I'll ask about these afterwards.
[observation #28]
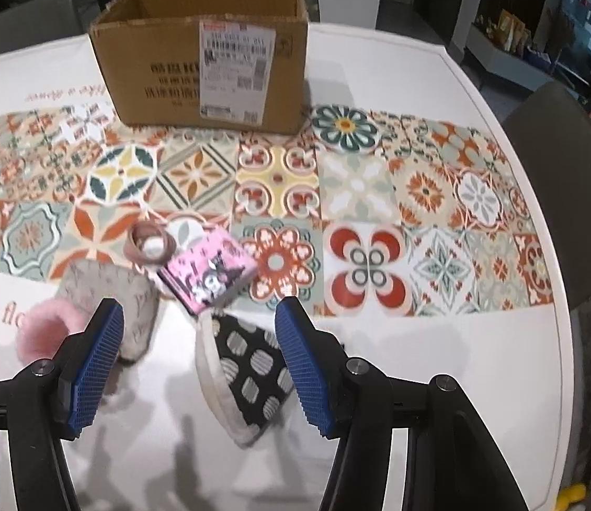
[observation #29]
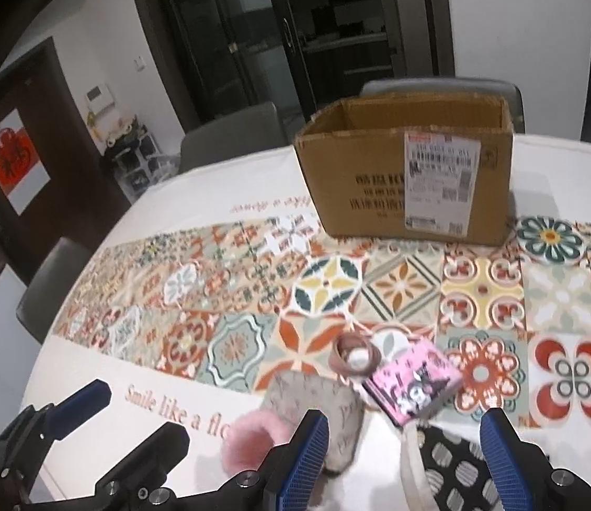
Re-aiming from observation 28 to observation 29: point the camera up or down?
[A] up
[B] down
A
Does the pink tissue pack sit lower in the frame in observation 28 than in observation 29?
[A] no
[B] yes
A
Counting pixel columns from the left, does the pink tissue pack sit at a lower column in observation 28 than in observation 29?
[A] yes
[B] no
A
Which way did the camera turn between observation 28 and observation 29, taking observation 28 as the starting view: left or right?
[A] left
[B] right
A
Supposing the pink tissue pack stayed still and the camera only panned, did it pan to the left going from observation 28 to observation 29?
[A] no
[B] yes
B
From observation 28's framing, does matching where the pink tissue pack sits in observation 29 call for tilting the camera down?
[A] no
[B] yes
A
